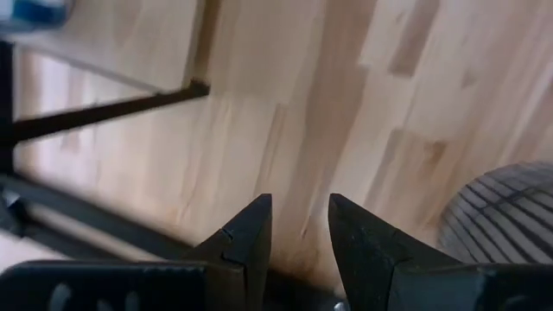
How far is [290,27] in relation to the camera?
231 mm

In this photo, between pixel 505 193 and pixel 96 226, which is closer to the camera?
pixel 505 193

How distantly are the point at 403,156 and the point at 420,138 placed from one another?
2.0 centimetres

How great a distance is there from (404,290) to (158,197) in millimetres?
293

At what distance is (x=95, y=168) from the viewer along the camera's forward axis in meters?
0.316

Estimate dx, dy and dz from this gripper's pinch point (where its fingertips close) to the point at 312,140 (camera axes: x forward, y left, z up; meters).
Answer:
(0.138, -0.020, 0.035)

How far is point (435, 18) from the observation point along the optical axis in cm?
20.4

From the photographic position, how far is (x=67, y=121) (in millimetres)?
134

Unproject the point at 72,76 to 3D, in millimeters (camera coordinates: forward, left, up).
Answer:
(295, 220, 87)

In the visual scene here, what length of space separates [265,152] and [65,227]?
0.278 m

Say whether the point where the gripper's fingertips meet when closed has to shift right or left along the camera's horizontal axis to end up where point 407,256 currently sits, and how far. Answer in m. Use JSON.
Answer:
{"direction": "right", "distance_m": 0.018}

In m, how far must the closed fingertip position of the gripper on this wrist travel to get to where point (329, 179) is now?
0.146

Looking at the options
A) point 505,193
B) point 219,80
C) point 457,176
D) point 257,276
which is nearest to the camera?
point 257,276

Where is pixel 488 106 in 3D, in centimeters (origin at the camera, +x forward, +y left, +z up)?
(20.8, -15.8, 3.9)

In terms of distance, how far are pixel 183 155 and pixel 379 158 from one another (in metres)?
0.188

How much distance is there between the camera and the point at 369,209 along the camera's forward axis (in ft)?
0.816

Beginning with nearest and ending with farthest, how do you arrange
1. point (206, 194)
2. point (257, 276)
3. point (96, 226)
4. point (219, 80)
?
point (257, 276) < point (219, 80) < point (206, 194) < point (96, 226)

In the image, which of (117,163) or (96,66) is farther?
(117,163)

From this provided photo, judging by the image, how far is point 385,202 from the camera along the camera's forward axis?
0.243 metres

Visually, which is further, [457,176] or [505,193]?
[457,176]

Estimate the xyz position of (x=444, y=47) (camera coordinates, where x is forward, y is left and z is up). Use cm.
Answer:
(20.7, -12.4, 8.2)

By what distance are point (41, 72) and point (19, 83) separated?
3.6cm

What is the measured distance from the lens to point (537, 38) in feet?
0.631

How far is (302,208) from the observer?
26.4 cm

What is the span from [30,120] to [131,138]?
0.598ft

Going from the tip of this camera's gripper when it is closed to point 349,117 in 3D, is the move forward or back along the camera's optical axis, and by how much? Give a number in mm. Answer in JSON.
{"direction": "forward", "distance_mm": 126}

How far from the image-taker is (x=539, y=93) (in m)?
0.199
